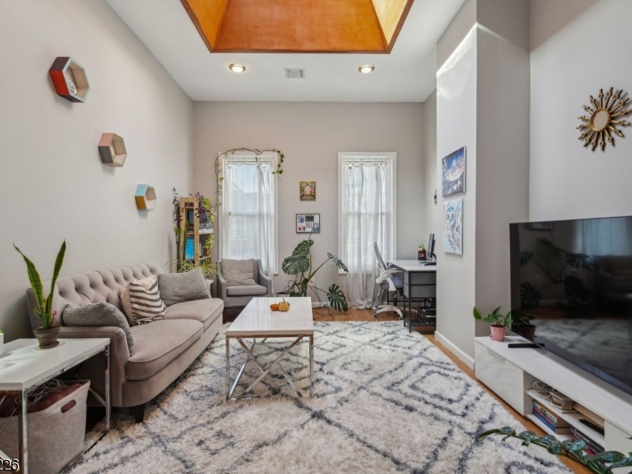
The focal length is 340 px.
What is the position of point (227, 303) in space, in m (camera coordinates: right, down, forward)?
(-1.15, 0.86, 4.34)

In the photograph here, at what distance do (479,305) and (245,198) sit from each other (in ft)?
11.7

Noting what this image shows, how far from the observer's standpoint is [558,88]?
7.74 ft

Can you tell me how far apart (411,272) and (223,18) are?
137 inches

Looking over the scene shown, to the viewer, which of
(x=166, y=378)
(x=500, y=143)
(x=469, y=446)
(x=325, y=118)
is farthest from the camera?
(x=325, y=118)

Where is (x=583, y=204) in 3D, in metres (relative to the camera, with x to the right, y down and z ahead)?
(1.70, -0.21, 2.14)

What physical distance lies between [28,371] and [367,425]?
1.78 meters

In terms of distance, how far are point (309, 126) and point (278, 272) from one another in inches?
90.2

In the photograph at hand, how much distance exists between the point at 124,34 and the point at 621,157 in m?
4.04

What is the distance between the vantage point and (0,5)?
1.92 metres

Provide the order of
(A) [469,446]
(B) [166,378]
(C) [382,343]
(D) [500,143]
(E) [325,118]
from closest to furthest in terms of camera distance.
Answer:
1. (A) [469,446]
2. (B) [166,378]
3. (D) [500,143]
4. (C) [382,343]
5. (E) [325,118]

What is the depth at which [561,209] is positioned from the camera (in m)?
2.35

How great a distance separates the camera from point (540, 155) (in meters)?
2.56

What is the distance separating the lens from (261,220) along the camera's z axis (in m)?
5.11

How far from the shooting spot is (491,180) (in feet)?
8.86

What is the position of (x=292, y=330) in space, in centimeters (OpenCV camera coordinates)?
(-17, 66, 239)

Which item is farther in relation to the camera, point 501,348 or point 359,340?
point 359,340

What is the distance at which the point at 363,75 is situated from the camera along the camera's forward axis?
14.0 feet

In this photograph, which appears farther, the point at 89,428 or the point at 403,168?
the point at 403,168

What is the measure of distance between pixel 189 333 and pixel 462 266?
2350 mm

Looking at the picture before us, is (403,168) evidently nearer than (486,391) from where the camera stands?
No

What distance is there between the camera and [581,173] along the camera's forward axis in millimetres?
2154

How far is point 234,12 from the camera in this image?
3584mm
